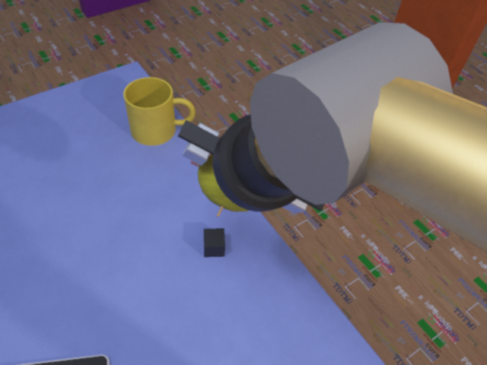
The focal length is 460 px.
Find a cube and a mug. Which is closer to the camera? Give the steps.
Cube: at (214, 242), depth ≈ 65.1 cm
Mug: at (155, 119), depth ≈ 75.6 cm
Comparison: 65.1 < 75.6
Closer: cube
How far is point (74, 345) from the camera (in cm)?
58.1
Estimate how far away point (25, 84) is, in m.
1.92
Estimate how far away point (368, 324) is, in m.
1.35
